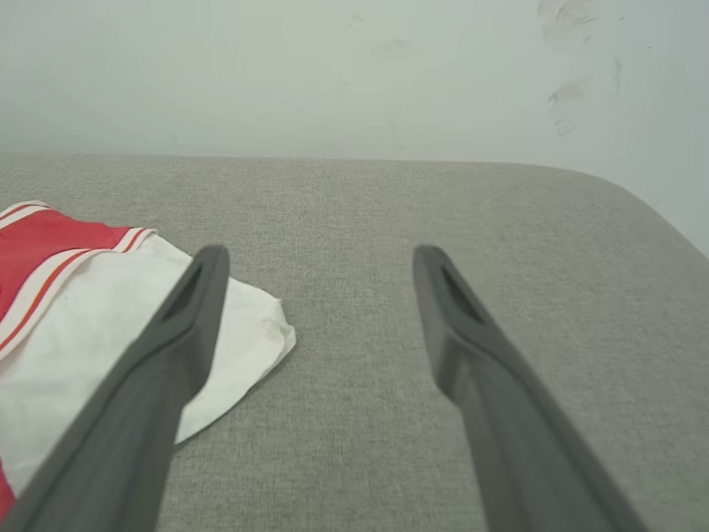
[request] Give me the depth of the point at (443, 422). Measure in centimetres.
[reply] Close to 21.5 cm.
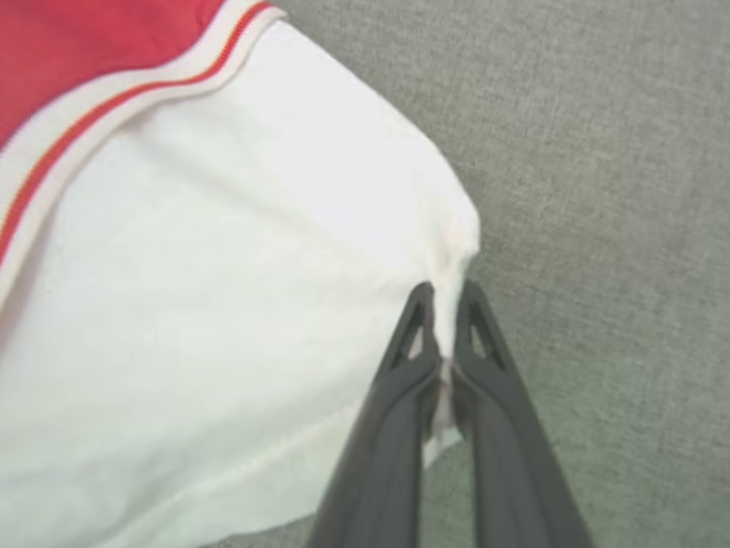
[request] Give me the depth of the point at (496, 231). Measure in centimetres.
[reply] Close to 13.3 cm.
